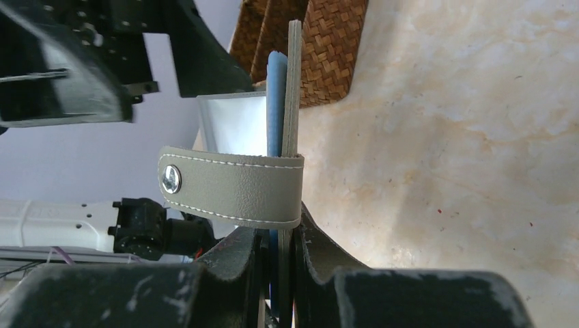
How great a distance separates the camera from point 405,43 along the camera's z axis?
0.922ft

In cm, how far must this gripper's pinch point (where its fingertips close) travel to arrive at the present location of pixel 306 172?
20.9

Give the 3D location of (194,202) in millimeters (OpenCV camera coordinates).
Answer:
(-29, 11, 89)

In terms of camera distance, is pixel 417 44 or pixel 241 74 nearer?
pixel 241 74

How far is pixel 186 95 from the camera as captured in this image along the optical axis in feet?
0.782

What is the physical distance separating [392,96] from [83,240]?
458mm

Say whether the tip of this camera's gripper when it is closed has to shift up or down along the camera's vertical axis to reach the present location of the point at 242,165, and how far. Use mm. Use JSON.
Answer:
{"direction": "up", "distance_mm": 21}

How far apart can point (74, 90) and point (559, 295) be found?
0.891 ft

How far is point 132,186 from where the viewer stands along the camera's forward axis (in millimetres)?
751

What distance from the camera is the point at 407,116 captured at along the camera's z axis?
0.855 feet

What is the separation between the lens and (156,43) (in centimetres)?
66.7

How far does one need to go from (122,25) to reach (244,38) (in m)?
0.268

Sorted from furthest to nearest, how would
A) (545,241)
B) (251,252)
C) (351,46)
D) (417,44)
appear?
(351,46), (417,44), (545,241), (251,252)

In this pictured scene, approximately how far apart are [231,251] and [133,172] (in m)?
0.758

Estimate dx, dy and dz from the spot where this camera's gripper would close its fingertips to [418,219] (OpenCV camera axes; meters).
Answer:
(0.105, 0.021, 0.082)

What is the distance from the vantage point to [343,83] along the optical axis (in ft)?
1.054

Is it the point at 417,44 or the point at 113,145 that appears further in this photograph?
the point at 113,145

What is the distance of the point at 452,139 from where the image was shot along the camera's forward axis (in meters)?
0.224

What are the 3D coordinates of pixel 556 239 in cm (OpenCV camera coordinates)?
(15.0, 4.1, 16.4)

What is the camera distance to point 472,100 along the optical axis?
219mm

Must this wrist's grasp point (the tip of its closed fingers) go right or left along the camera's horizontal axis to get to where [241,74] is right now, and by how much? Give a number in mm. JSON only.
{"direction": "left", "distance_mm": 29}

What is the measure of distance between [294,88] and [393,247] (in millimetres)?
198

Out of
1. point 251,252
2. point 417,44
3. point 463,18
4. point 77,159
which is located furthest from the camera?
point 77,159

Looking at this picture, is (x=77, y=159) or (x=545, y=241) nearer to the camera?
(x=545, y=241)

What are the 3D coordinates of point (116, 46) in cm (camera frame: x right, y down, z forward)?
(-12.6, -8.7, 21.2)

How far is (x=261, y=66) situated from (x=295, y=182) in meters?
0.309

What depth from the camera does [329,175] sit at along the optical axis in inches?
12.75
